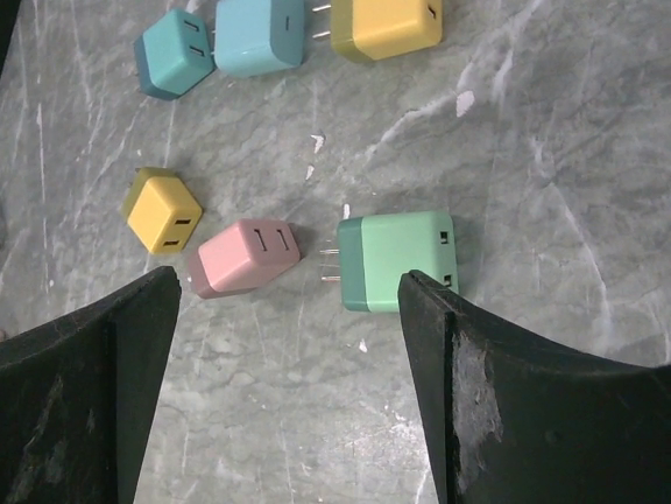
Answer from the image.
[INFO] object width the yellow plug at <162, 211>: 4.3 centimeters
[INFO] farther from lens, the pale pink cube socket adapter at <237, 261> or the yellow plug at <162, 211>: The yellow plug
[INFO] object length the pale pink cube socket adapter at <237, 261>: 5.8 centimeters
